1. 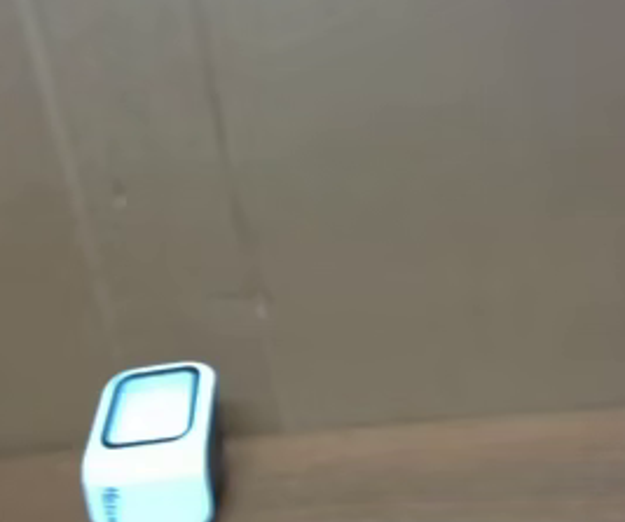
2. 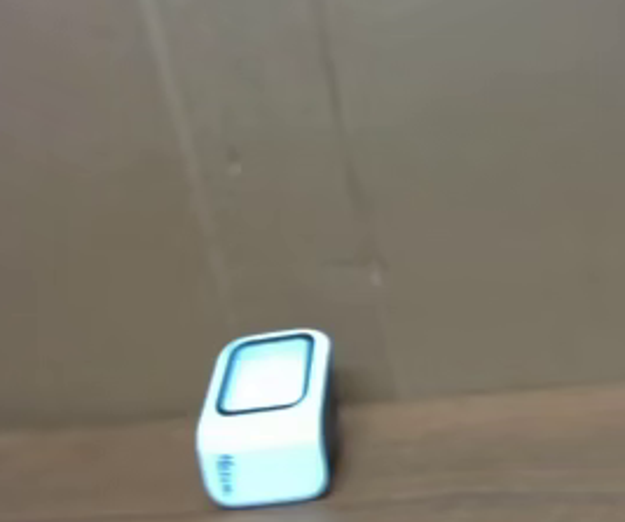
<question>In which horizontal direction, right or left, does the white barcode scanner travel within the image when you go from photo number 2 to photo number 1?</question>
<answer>left</answer>
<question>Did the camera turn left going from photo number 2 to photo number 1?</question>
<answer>no</answer>
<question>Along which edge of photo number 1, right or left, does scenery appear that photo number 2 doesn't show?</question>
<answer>right</answer>
